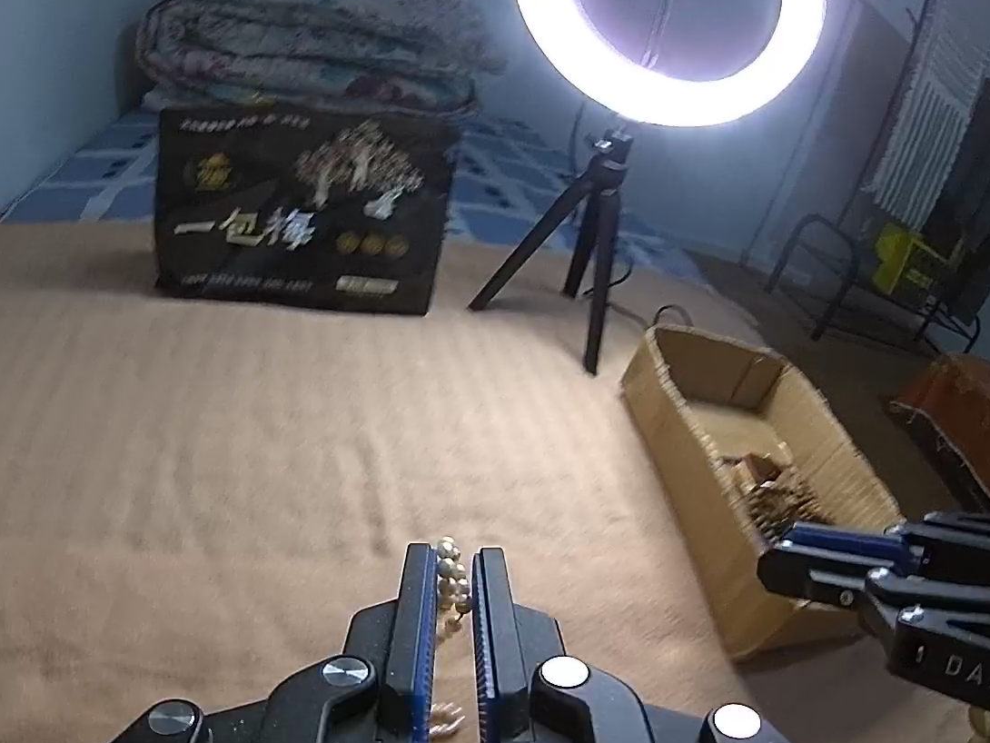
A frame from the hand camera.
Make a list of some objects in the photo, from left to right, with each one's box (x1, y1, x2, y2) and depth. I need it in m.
black printed box: [154, 106, 458, 314], 0.404 m
cardboard box: [622, 326, 901, 659], 0.464 m

